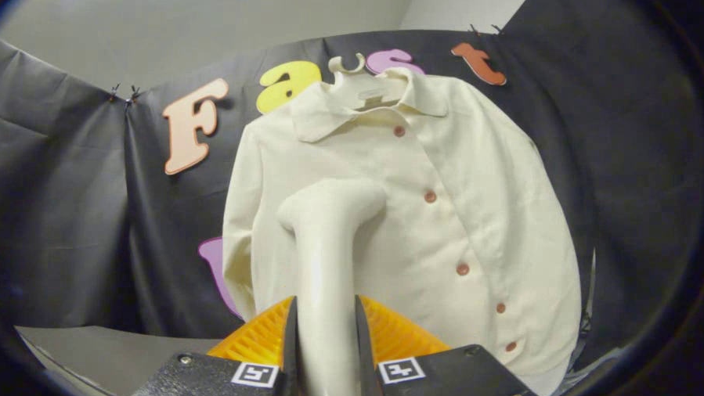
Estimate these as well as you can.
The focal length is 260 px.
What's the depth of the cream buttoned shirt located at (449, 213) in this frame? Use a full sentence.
The camera sees the cream buttoned shirt located at (449, 213) at a depth of 10.7 inches.
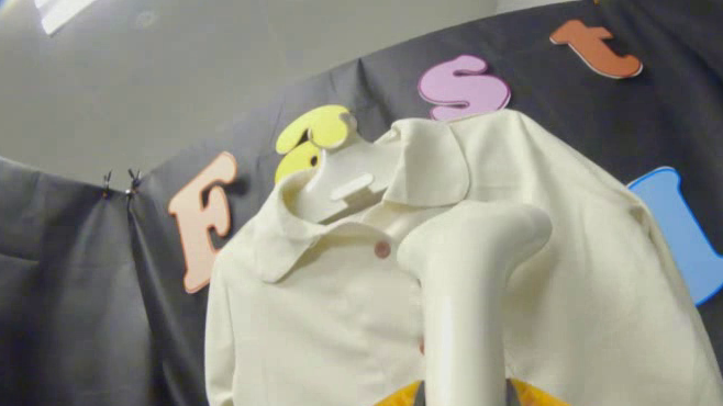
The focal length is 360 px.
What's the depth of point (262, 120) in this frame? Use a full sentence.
The camera sees point (262, 120) at a depth of 37.5 inches.
